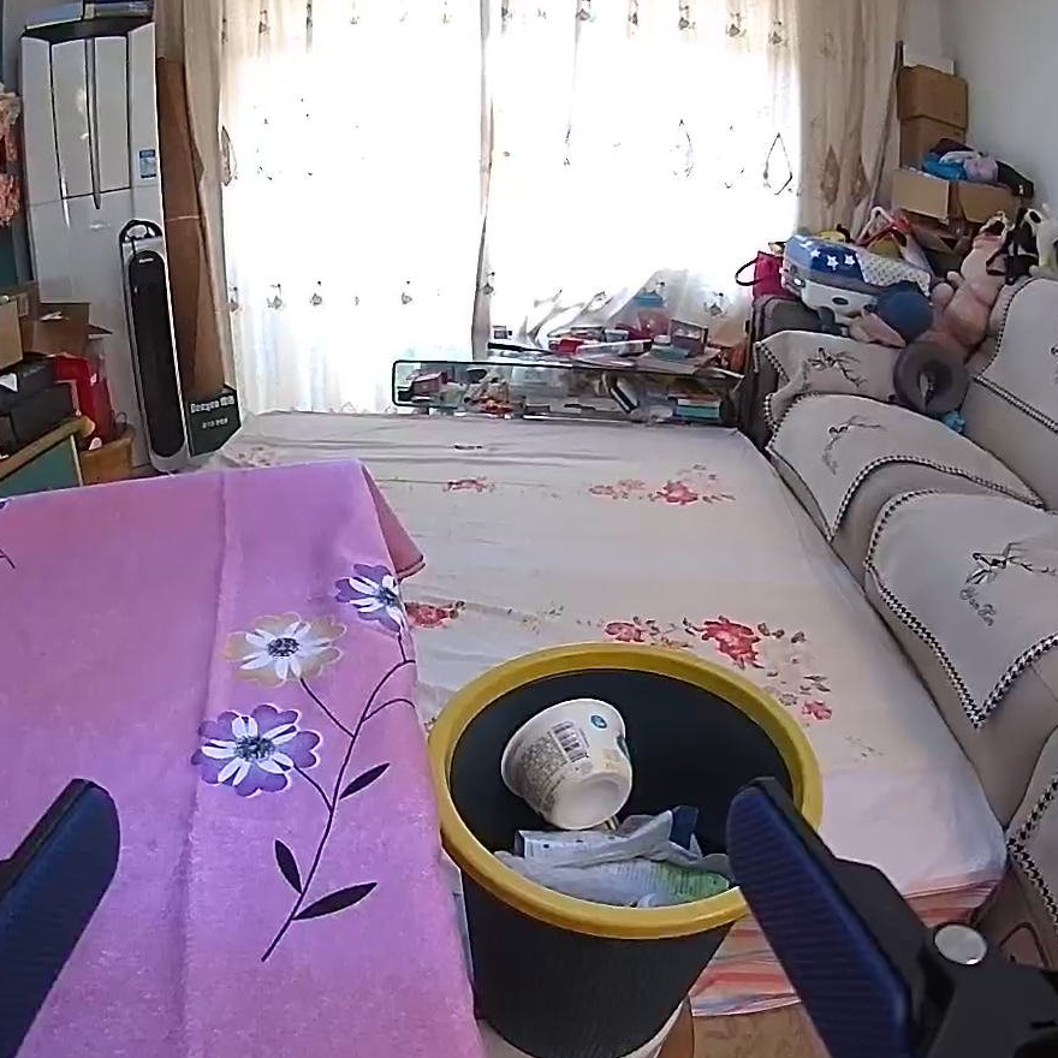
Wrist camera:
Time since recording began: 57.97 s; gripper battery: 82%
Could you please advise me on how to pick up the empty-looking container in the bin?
Grip it gently by its sides so that the thin walls are not crushed.
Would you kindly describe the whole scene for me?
This is a bright, cluttered living space with sheer curtains over a large window, a flat surface covered in a floral sheet, and a pale sofa piled with soft toys and boxes at its far end. In the foreground, a dark bin with a yellow rim holds some rubbish beside a pink cloth decorated with flowers. Two dark blue gripper fingers reach in from the lower edges.
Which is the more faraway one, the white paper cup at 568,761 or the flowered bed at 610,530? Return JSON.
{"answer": "flowered bed"}
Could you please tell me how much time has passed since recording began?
57.97 s have passed since recording began.
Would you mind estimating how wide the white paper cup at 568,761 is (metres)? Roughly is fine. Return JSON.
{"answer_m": 0.09}
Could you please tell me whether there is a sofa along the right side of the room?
Yes, there is.
